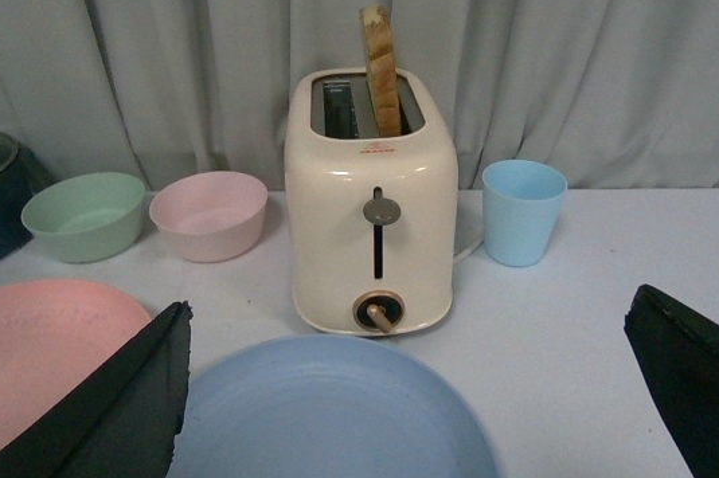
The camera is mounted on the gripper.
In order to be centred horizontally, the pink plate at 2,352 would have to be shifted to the right.
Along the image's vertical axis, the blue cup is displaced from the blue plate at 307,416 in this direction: up.
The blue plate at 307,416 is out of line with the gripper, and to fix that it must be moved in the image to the right.
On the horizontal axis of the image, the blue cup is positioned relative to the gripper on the right.
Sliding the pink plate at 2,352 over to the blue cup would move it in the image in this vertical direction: up.
